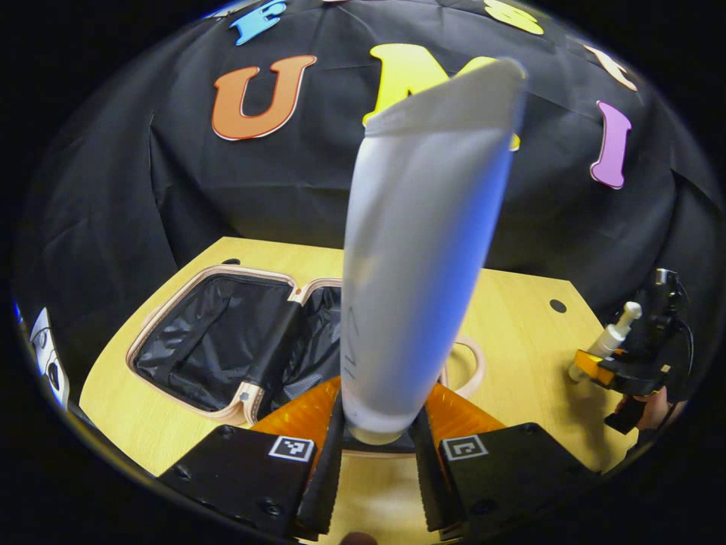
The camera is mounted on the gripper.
How far back from the lens is the surface at <437, 138>? I need it in cm. Just the number.
4.0
How far away does the surface at <340, 214> sit from the point where this was shot? I need it in cm. Just the number.
56.2
How far off is the surface at <464, 412> from whoever took this picture? I need it in cm. Just the number.
8.6
